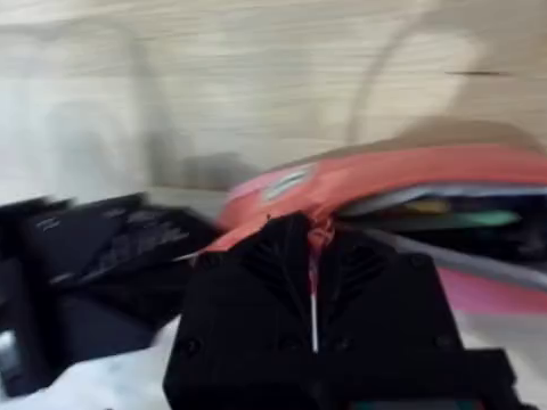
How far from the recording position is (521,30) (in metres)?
0.23

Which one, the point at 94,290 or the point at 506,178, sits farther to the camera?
the point at 94,290

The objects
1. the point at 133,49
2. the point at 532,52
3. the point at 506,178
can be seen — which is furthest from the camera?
the point at 133,49

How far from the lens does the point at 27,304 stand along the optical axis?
22.6cm

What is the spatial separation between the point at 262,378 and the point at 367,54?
23.8cm

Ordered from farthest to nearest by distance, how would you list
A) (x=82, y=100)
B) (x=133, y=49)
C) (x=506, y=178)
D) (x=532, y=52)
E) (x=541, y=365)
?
(x=82, y=100)
(x=133, y=49)
(x=541, y=365)
(x=532, y=52)
(x=506, y=178)

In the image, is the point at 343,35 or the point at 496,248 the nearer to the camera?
the point at 496,248

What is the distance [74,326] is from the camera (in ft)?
0.78

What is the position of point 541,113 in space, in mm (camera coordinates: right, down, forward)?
(163, -56, 239)

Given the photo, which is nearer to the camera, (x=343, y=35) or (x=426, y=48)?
(x=426, y=48)

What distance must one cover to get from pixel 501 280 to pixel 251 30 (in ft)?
0.79

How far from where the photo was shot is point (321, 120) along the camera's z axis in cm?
30.0

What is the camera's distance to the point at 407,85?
0.27m

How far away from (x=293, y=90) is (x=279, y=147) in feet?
0.14

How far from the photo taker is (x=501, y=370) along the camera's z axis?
9.4 centimetres

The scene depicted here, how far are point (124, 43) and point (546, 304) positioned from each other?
1.196 ft

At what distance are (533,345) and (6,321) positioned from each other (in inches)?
12.64

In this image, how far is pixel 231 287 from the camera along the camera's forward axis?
0.13 m

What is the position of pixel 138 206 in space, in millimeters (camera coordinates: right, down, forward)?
(-77, 1, 248)

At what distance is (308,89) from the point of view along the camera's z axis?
29.9 cm

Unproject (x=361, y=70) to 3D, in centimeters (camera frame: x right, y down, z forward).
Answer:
(6.0, -9.2, 27.9)

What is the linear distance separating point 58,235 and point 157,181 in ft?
0.47

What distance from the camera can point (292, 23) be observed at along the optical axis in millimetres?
293
